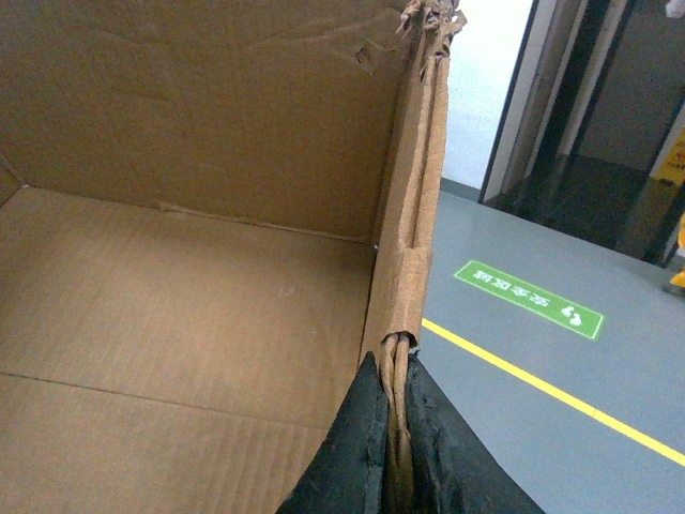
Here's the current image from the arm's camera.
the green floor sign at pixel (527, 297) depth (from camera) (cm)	208
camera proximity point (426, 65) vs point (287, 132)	point (426, 65)
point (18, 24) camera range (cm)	24
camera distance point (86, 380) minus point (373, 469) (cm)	20
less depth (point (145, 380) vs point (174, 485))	point (174, 485)
